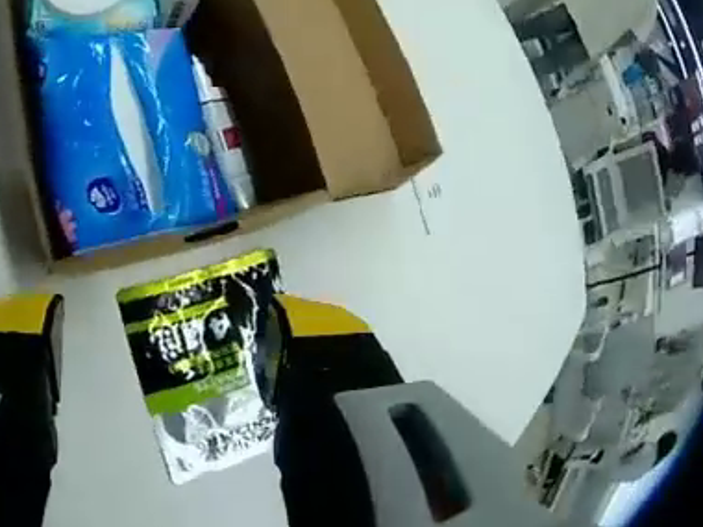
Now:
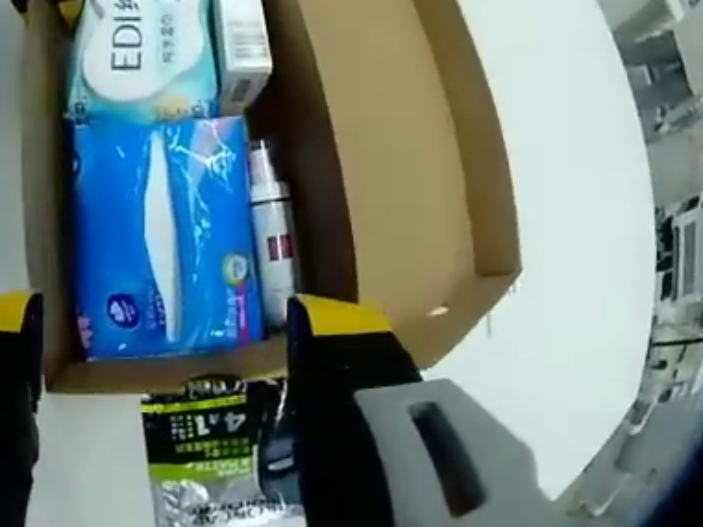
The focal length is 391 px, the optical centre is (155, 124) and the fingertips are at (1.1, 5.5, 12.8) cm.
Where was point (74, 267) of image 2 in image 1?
[48, 164]
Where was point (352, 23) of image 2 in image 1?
out of view
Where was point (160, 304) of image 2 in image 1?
[139, 185]
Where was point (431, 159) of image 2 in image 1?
[342, 71]
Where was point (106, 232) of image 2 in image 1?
[77, 125]
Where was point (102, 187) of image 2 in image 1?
[69, 86]
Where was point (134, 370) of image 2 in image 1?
[123, 254]
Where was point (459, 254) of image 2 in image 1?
[384, 145]
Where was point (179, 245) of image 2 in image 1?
[148, 130]
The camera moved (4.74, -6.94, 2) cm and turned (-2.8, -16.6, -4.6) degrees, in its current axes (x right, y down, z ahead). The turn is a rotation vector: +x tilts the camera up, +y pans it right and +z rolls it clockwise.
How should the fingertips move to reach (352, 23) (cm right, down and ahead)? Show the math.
Same point in image 1: out of view, so can't triangulate
Estimated depth ~ 22.0 cm
Right of the camera ~ 12.5 cm
Down from the camera ~ -6.5 cm
From the fingertips = (right, down, depth) - fingertips = (12.5, -6.5, 22.0) - (1.1, 5.5, 12.8) = (11.4, -12.0, 9.2) cm
Between the fingers? no
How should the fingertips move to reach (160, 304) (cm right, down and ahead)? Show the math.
Same point in image 1: (139, 185)
Lens distortion: too large to triangulate
Estimated depth ~ 18.8 cm
Right of the camera ~ 0.2 cm
Down from the camera ~ 9.3 cm
From the fingertips = (right, down, depth) - fingertips = (0.2, 9.3, 18.8) - (1.1, 5.5, 12.8) = (-0.9, 3.8, 6.0) cm
Between the fingers? no
